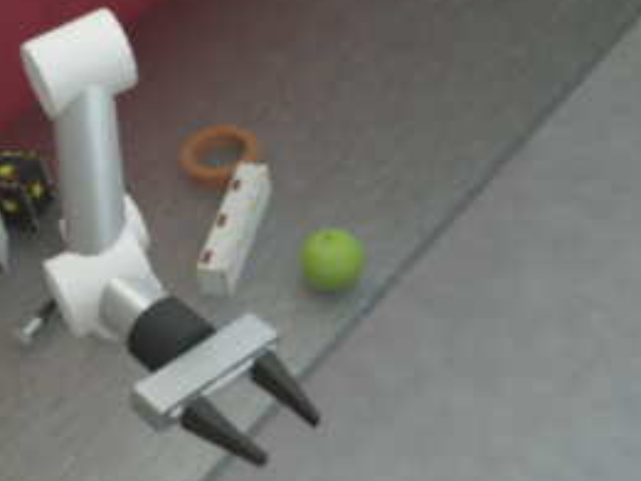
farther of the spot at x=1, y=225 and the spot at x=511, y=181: the spot at x=511, y=181
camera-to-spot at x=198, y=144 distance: 153 centimeters
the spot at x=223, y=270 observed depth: 131 centimeters
